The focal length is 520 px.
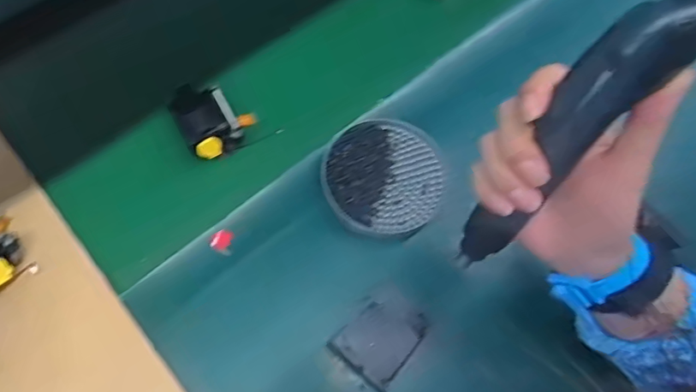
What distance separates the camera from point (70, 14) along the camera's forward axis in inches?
27.58

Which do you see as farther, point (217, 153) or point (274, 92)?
point (274, 92)

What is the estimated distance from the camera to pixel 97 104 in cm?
73.5

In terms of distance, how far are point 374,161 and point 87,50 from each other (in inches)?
19.03

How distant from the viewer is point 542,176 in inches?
11.80

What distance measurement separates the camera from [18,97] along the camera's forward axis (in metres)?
0.708

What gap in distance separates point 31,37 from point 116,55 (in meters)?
0.113

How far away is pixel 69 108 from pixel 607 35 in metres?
0.706

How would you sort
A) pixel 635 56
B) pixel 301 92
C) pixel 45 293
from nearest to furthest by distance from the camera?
1. pixel 635 56
2. pixel 45 293
3. pixel 301 92

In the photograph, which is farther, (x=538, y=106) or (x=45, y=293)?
(x=45, y=293)

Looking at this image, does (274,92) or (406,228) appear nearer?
(406,228)

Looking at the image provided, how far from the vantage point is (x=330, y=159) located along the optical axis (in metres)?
0.476

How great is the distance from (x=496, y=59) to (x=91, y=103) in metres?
0.567

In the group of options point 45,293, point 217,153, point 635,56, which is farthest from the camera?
point 217,153

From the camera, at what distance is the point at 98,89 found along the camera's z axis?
0.730 metres

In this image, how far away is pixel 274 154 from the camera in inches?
28.95

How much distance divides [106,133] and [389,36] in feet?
1.451

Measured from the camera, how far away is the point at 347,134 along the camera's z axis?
0.482m

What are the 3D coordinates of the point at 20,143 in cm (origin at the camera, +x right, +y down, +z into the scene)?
(-46.7, -7.5, 72.1)

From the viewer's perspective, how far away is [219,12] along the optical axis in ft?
2.246

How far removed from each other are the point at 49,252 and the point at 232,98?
357 millimetres

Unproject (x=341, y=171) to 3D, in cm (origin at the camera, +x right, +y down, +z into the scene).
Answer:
(-0.7, -2.2, 47.2)

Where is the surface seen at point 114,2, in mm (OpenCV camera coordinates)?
(-323, -268, 700)
